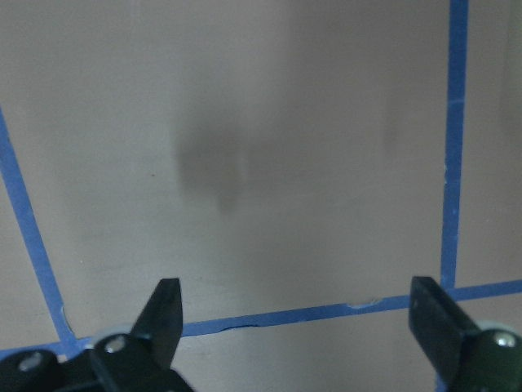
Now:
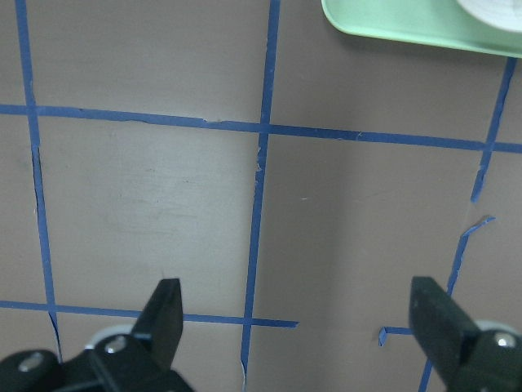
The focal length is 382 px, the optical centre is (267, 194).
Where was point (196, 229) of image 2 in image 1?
out of view
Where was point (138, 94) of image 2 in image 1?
[238, 289]
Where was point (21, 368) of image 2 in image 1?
on the gripper
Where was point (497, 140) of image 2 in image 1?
out of view
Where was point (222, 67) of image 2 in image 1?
[371, 222]
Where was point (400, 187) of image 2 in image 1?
out of view
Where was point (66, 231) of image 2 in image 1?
out of view
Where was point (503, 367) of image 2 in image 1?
on the gripper
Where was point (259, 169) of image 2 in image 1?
hidden
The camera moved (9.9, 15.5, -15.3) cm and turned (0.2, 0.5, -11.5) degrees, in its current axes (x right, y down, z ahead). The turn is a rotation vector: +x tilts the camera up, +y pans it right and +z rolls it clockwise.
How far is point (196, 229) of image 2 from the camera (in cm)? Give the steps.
In image 1: out of view, so can't triangulate
Estimated depth ~ 42.7 cm
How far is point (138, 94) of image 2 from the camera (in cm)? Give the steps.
In image 1: (238, 289)
Lens distortion: small
Without the rotation = (238, 289) rotated by (-0.2, -0.5, 11.5) degrees = (216, 282)
Disparity in y = 282 - 94 = 188 px
Pixels from centre = 282 - 194 = 88 px
Depth = (focal length * move down - pixels from centre * move ahead) / disparity = (382 * 15.5 - 88 * (-15.3)) / 188 = (5921 - (-1346.4)) / 188 = 7267.4 / 188 = 38.7 cm
